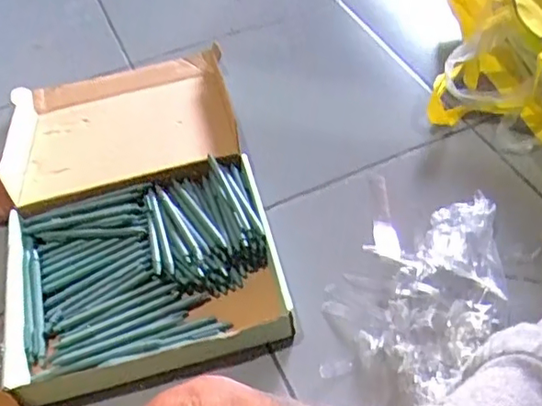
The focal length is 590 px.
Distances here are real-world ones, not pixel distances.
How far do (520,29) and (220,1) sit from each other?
0.406 meters

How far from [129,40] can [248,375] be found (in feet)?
2.220

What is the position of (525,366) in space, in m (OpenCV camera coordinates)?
(0.088, 0.056, 0.200)

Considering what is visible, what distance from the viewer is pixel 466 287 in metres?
0.630

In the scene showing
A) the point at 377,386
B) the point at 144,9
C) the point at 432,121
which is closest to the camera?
the point at 377,386

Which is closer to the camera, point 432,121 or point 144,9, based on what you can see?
point 432,121

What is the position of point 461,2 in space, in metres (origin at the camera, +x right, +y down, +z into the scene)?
(0.174, -0.183, 0.537)

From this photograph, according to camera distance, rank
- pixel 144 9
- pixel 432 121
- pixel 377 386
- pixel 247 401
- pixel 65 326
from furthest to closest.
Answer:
1. pixel 144 9
2. pixel 432 121
3. pixel 65 326
4. pixel 377 386
5. pixel 247 401

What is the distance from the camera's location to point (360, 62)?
0.811m

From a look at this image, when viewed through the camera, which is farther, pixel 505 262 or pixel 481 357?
pixel 505 262

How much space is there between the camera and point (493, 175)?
70.2 cm

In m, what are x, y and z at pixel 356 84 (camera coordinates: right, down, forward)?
(0.130, -0.178, 0.888)

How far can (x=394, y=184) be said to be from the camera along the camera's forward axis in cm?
74.6

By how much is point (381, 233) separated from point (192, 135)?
1.020 ft

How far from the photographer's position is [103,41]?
41.82 inches

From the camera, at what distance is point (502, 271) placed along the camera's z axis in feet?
2.070

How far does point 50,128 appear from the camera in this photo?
2.911ft

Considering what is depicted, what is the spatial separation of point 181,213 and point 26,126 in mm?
337

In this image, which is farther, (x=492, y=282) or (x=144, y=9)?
(x=144, y=9)

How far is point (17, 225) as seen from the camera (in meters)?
0.731

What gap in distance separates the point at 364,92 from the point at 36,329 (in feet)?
1.878

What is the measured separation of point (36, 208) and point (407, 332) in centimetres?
47.5

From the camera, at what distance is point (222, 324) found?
65.3 centimetres
